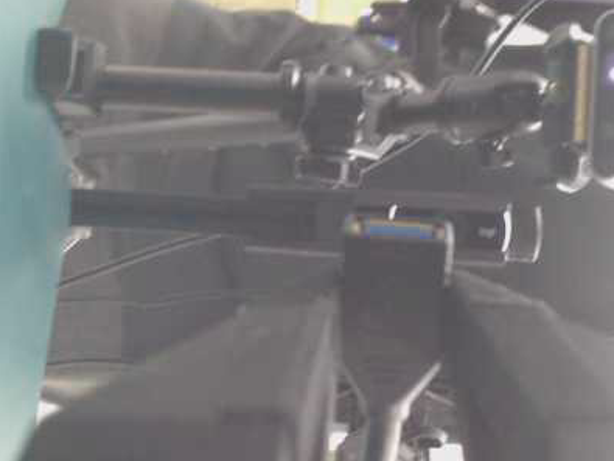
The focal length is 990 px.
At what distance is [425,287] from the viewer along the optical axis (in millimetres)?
158

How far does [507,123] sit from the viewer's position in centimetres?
54.5

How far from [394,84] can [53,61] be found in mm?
203

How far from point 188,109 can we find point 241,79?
0.037 metres

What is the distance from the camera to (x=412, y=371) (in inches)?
6.34

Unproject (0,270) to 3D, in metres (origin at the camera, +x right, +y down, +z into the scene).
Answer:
(-0.156, 0.021, 0.506)

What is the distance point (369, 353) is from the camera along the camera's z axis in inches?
6.35

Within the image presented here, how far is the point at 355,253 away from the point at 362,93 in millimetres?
415

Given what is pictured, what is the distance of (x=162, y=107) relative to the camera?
59.8 cm

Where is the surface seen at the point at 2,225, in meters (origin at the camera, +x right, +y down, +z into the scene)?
(-0.154, -0.002, 0.504)

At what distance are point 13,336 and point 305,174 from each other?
185 millimetres

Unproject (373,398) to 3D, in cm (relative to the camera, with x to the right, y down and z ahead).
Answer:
(1.1, 2.8, 16.3)

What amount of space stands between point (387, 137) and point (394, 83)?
3.4 centimetres

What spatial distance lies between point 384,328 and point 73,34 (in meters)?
0.441

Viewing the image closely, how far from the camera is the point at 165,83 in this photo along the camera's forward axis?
0.590m

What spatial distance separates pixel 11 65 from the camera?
50.1 cm

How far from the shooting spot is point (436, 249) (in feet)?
0.518

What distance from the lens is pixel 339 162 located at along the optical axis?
57.2 cm
